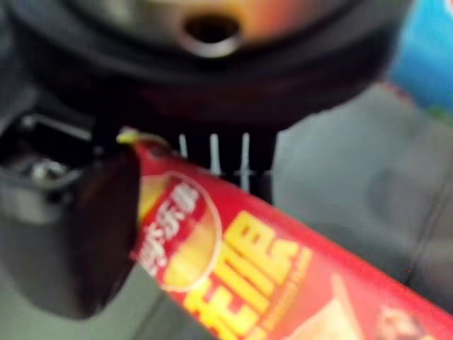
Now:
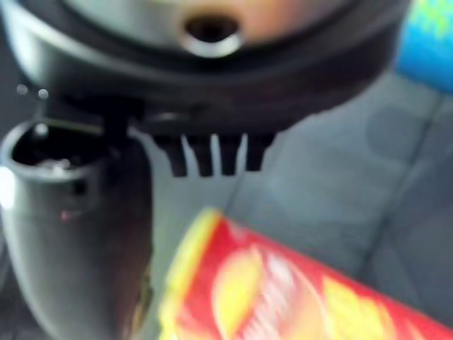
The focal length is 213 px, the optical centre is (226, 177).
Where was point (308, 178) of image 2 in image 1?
hidden
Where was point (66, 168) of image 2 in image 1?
moved
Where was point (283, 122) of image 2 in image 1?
on the gripper
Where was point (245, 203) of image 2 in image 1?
hidden
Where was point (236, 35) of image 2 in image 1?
moved
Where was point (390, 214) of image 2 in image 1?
hidden
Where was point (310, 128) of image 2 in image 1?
[294, 169]
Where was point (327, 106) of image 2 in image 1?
on the gripper
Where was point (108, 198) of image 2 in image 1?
on the gripper
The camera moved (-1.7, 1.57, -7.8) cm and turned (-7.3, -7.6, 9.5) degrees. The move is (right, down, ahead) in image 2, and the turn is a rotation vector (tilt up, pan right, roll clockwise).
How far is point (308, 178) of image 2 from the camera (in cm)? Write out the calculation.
In image 1: hidden, so can't triangulate
Depth ~ 28.3 cm
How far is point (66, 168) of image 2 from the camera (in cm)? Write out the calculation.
In image 1: it moved, so can't triangulate
Depth ~ 5.8 cm
